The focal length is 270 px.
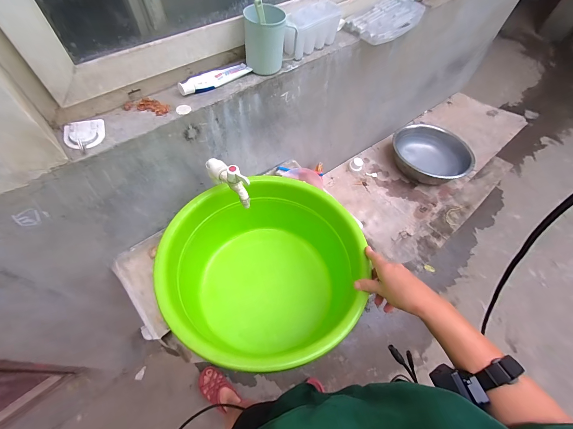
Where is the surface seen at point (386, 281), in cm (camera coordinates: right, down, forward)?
(16.6, 11.1, 44.1)

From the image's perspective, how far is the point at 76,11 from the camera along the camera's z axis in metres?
0.397

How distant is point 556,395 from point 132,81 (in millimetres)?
2124

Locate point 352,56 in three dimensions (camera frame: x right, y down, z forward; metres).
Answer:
(0.187, -0.446, 0.747)

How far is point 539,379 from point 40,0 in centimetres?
217.5

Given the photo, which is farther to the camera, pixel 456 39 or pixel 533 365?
pixel 533 365

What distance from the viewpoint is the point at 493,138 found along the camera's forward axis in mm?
1435

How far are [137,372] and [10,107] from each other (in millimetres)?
1175

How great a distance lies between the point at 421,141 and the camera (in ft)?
4.287

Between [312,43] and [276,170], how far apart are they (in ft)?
1.145

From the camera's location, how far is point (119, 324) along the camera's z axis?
87.1cm

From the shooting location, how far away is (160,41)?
0.487m

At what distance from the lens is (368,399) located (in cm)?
36.8

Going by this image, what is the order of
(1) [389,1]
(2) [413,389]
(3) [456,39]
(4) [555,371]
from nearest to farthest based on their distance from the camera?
(2) [413,389] → (1) [389,1] → (3) [456,39] → (4) [555,371]

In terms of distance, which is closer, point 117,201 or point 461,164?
point 117,201

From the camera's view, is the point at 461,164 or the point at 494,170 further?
the point at 494,170

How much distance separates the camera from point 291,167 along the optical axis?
2.901ft

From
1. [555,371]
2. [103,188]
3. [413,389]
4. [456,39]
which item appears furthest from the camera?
[555,371]

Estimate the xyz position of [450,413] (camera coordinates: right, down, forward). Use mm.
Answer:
(168, 204, 273)

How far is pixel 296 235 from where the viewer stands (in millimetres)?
735

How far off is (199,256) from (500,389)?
592mm

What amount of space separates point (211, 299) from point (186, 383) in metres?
0.781

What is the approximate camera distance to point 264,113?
2.165 ft
